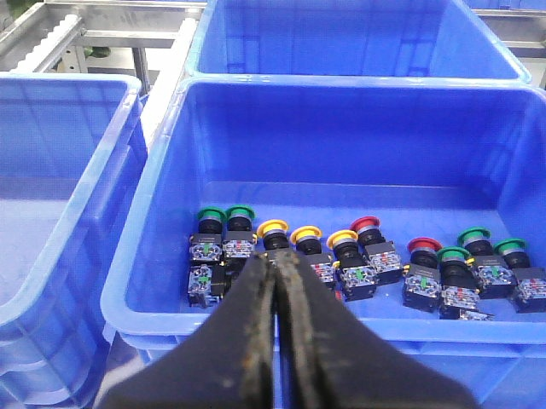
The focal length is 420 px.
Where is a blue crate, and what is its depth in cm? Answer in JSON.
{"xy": [435, 38], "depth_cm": 77.7}
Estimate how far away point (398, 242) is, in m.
0.52
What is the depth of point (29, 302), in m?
0.28
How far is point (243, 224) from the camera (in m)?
0.50
